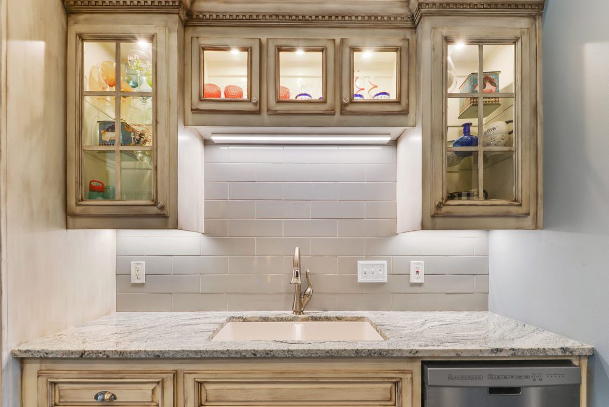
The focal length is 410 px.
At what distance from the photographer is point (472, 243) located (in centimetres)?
202

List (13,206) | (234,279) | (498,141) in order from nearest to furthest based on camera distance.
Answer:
(13,206) < (498,141) < (234,279)

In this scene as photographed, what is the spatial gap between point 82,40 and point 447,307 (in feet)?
6.59

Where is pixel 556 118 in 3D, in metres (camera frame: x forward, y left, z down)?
(1.56, -0.97, -0.33)

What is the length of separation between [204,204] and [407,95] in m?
1.07

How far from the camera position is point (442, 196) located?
159 centimetres

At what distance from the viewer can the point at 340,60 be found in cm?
168

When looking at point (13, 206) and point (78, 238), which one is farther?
point (78, 238)

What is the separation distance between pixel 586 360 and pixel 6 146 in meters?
2.04

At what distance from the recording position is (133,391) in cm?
136

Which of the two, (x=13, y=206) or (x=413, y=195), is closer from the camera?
(x=13, y=206)

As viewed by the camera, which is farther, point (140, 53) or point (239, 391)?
point (140, 53)

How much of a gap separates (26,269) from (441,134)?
1.58 metres

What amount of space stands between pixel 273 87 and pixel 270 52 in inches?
5.8

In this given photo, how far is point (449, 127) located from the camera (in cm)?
161

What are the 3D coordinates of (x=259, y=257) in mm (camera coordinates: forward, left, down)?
(2004, 222, 266)

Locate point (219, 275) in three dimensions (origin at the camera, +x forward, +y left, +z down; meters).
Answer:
(2.00, 0.42, 0.35)

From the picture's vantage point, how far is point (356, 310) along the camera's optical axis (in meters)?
2.00

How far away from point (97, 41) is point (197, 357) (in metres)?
1.28

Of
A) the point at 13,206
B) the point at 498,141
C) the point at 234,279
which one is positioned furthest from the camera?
the point at 234,279

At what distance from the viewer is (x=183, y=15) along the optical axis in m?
1.62

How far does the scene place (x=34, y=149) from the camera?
1.43 meters

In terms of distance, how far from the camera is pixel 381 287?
6.56 ft
